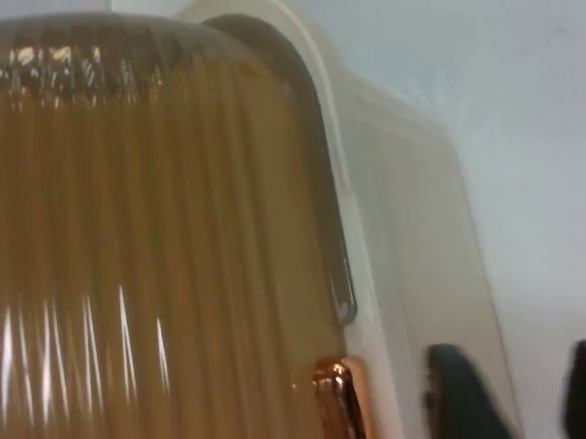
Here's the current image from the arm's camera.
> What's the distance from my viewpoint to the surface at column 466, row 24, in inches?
Depth: 11.7in.
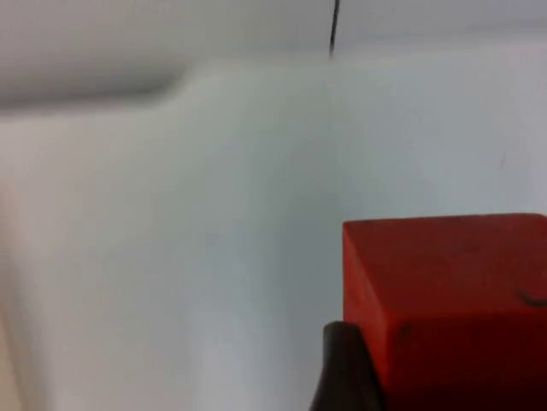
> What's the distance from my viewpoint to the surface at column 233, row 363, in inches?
Depth: 15.6in.
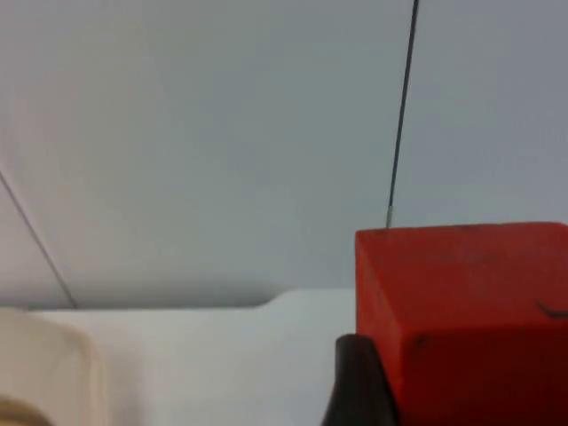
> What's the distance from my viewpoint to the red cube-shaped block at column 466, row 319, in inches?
Depth: 3.4in.
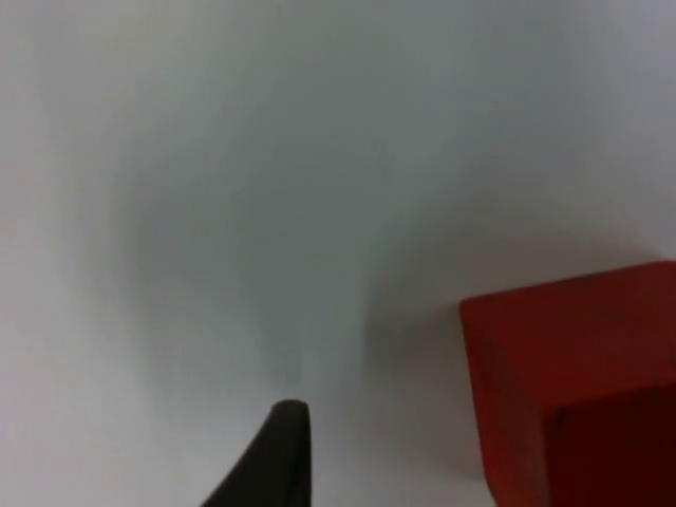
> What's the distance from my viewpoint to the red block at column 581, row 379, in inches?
Depth: 4.2in.
